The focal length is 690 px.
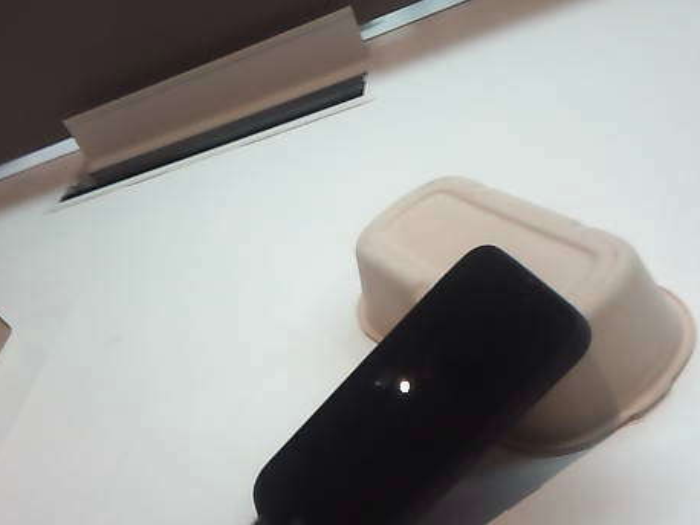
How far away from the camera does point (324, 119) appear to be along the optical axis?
0.668 metres

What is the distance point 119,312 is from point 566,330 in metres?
0.389

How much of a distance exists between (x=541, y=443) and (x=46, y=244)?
1.883ft

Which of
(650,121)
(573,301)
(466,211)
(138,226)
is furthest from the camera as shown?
(138,226)

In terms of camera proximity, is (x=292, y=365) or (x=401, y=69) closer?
(x=292, y=365)

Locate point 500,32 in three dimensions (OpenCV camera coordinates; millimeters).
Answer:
(140, -214, 654)

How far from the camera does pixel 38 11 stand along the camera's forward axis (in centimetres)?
76.1

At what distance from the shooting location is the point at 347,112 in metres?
0.662

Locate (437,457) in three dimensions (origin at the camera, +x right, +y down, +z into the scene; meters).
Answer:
(0.034, 0.075, 0.266)

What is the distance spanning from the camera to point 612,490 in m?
0.279

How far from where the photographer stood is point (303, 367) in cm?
41.1

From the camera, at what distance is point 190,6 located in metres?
0.748

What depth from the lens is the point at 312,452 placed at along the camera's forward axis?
0.309 metres

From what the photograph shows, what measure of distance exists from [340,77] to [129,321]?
1.154 feet

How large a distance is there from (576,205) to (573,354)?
0.612 feet

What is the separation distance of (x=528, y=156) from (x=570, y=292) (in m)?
0.203

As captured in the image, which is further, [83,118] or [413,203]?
[83,118]

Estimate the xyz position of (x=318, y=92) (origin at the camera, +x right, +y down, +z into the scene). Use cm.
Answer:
(-3.3, -17.7, 72.8)

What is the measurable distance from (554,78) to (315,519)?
1.319 ft

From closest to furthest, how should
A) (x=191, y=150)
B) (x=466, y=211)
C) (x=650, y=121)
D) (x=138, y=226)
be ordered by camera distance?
(x=466, y=211)
(x=650, y=121)
(x=138, y=226)
(x=191, y=150)

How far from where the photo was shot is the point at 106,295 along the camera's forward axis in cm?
57.9

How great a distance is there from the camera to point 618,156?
0.443m

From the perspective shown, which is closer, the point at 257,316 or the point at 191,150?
the point at 257,316
